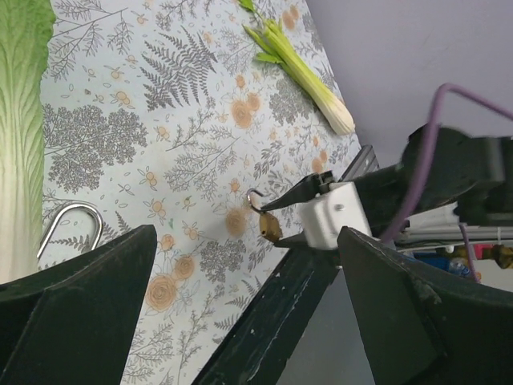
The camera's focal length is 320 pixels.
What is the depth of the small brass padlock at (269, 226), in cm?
41.3
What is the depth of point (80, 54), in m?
0.33
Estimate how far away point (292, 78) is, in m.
0.62
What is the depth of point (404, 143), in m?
0.81
